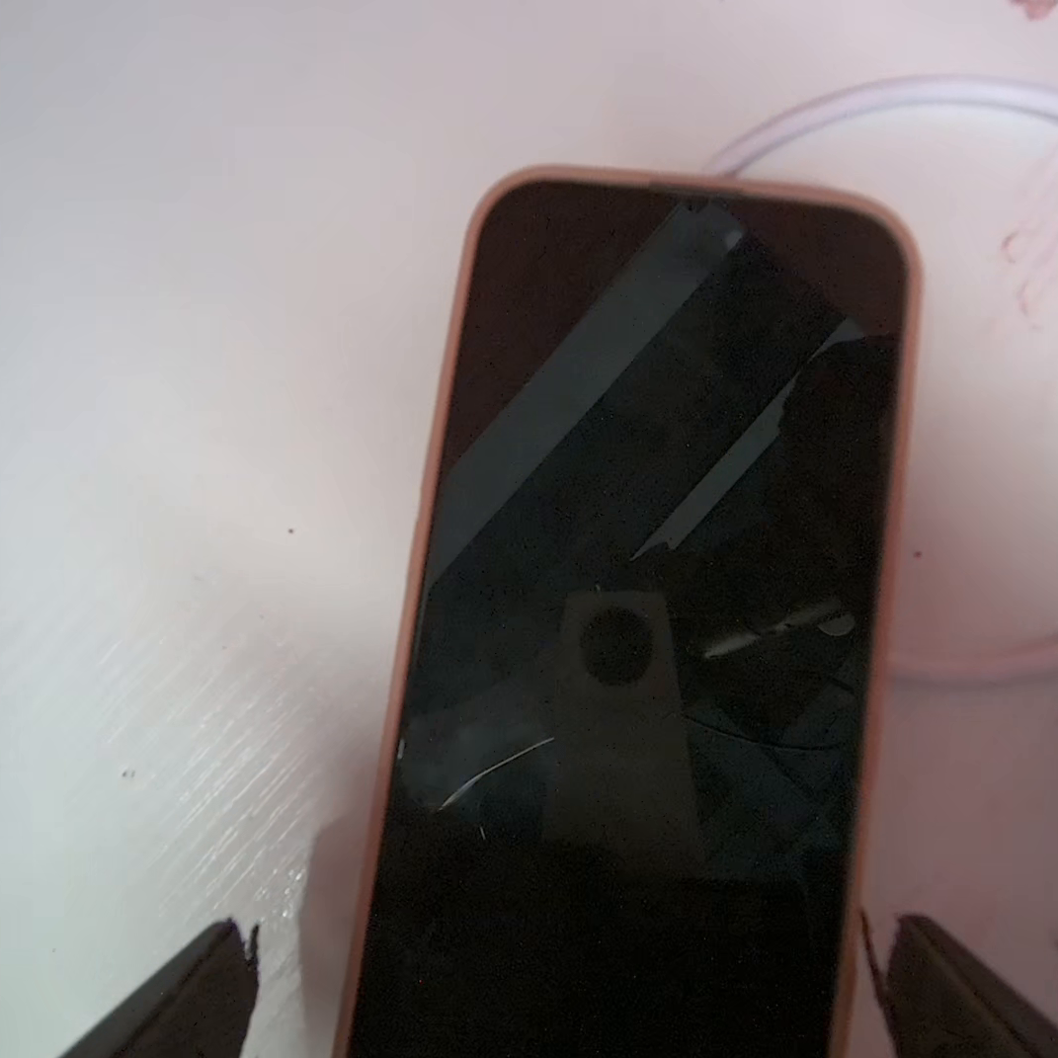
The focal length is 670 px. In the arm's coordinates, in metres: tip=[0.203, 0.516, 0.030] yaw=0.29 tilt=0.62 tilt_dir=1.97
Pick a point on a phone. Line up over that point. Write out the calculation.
Phone: at (593, 1015)
Going straight down, the gripper lands at: (562, 952)
Offset right in the picture ≈ 0.004 m
Offset up in the picture ≈ -0.008 m
Picture right, in the arm's axes = (cos(yaw), sin(yaw)) = (cos(0.29), sin(0.29)) = (0.958, 0.286)
Picture up, in the arm's axes = (-sin(yaw), cos(yaw)) = (-0.286, 0.958)
Move = offset right × picture right + offset up × picture up = 0.004 × (0.958, 0.286) + (-0.008) × (-0.286, 0.958) = (0.006, -0.007) m
Target = tip + move = (0.203, 0.516) + (0.006, -0.007) = (0.209, 0.509) m
Length of the move = √(0.006² + (-0.007)²) = 0.009 m
Lined up to begin with (within 0.02 m)? 0.009 < 0.02, so yes
